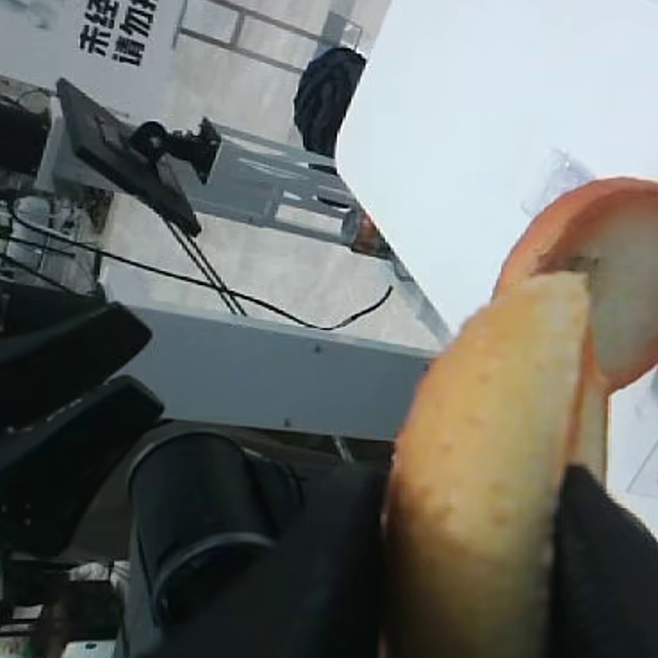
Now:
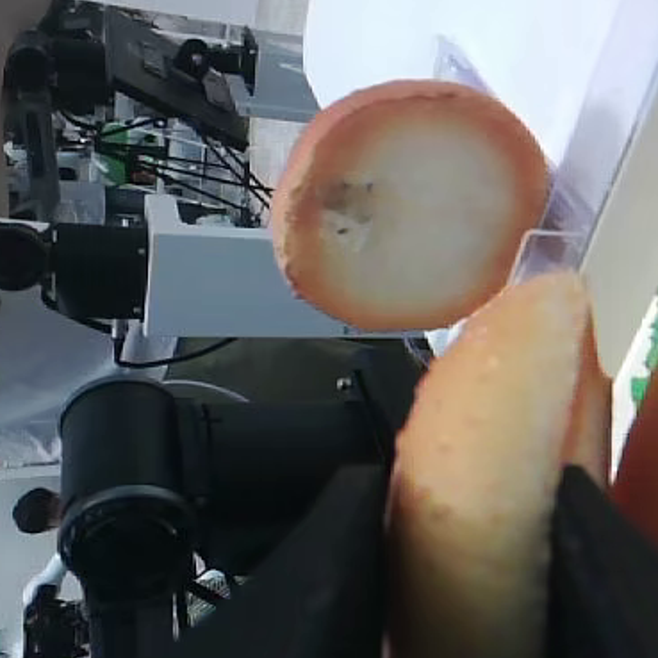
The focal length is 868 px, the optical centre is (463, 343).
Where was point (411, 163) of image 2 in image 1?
[628, 246]
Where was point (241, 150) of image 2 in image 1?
[195, 236]
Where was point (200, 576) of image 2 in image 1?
hidden
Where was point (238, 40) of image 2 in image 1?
[194, 130]
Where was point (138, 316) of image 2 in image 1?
hidden
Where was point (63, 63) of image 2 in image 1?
out of view
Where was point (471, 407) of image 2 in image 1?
moved
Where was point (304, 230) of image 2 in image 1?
hidden
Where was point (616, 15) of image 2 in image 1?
out of view
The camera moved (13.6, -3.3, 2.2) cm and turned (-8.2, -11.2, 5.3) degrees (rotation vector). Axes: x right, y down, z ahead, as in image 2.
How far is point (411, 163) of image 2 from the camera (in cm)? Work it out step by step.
In image 1: (628, 246)
Lens distortion: small
With the camera's turn undone = (628, 246) rotated by (8.2, 11.2, -5.3) degrees = (804, 83)
Parallax in x = 804 - 411 = 393 px
Pixels from centre = 804 - 463 = 341 px
Depth = (focal length * move right - pixels from centre * move ahead) / parallax = (868 * 13.6 - 341 * 2.2) / 393 = (11804.8 - 750.2) / 393 = 11054.6 / 393 = 28.1 cm
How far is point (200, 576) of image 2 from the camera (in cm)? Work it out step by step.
In image 1: hidden, so can't triangulate
Estimated depth: about 45.3 cm
